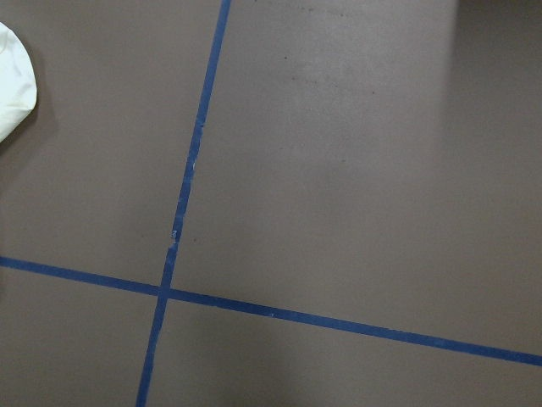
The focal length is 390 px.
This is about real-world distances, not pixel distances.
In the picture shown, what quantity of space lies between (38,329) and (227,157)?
25.8 cm

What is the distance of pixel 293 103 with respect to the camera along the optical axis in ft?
1.355

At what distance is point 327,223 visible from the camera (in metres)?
0.401

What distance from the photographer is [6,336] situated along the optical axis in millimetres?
394

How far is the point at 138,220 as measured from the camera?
1.324 ft

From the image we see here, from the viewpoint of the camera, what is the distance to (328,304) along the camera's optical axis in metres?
0.393

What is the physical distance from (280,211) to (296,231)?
2.6cm

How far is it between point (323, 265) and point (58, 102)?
33.0 centimetres

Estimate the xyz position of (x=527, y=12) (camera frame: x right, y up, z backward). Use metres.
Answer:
(0.275, 0.204, -0.419)

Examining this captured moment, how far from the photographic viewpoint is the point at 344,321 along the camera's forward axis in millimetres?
391

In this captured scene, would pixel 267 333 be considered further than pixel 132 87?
No

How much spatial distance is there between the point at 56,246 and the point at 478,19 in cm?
50.5

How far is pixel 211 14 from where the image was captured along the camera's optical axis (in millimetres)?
423

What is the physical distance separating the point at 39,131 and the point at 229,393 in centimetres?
33.6

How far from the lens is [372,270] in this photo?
1.298ft

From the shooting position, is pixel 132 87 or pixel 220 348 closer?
pixel 220 348

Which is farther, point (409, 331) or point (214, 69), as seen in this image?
point (214, 69)

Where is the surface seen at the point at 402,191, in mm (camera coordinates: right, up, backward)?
(134, 11, -403)

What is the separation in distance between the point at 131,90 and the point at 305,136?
191 mm

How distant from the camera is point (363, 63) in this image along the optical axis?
0.416 m

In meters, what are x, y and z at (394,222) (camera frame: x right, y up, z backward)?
(0.125, -0.021, -0.400)
